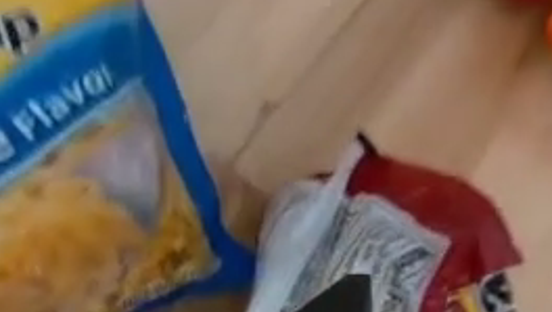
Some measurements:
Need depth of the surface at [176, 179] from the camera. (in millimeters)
About 191 millimeters
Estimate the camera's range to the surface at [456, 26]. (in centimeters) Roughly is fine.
About 27 centimeters
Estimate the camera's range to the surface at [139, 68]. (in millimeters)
About 181 millimeters
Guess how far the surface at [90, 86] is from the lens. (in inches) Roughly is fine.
About 7 inches
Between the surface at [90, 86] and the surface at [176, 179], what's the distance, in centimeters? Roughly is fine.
About 4 centimeters
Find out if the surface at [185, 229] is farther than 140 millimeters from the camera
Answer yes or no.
Yes
